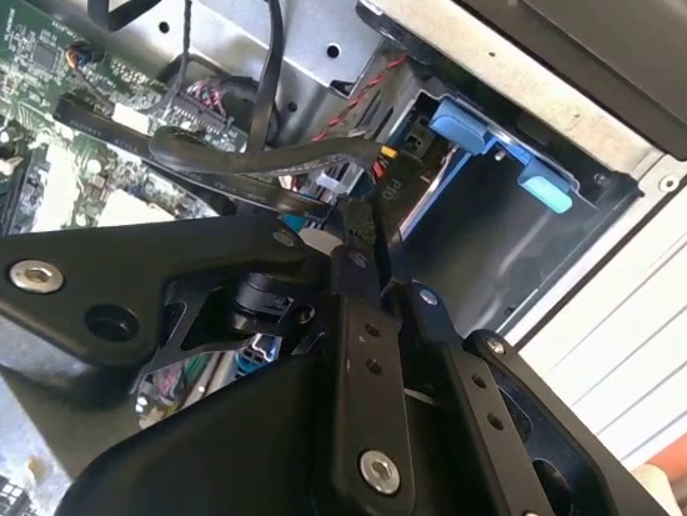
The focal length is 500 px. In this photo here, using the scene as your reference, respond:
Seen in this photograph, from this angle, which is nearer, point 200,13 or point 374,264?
point 374,264

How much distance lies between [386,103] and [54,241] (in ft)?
0.407

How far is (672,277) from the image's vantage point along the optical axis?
0.337 metres

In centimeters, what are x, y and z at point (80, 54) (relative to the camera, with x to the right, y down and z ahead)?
(-13.7, -10.6, 25.5)

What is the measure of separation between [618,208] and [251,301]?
0.354 feet

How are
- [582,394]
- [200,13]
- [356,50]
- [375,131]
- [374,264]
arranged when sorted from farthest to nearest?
[582,394]
[200,13]
[356,50]
[375,131]
[374,264]

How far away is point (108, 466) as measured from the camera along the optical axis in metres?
0.058

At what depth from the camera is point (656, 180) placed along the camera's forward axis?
13.0 cm

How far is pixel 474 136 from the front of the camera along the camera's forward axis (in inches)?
5.43

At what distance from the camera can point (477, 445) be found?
0.076 m

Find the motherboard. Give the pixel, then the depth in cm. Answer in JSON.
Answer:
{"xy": [23, 69], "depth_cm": 27.4}

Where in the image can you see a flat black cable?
(215, 155)

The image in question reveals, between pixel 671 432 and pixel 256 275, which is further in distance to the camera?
pixel 671 432

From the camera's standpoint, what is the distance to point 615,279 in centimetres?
34.1

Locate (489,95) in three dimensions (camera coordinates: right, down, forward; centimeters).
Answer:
(4.2, -4.7, 14.1)

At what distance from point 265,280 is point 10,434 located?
0.170ft

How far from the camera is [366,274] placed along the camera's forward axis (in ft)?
0.394

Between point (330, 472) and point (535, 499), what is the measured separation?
0.030m

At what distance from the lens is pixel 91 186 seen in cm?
30.3
